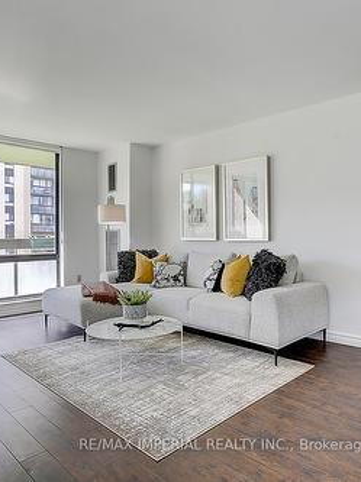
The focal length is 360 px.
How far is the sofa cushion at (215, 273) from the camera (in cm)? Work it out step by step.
Edges: (217, 259), (211, 291)
Actual size ~ 37.1 cm
Size in the image = sqrt((217 - 211)**2 + (291 - 259)**2) = 33 px
Depth = focal length * actual size / size in the image = 360 * 37.1 / 33 = 404.7 cm
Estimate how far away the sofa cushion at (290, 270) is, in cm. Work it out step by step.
Edges: (291, 254), (288, 285)
Actual size ~ 32.1 cm
Size in the image = sqrt((291 - 288)**2 + (285 - 254)**2) = 31 px
Depth = focal length * actual size / size in the image = 360 * 32.1 / 31 = 372.8 cm
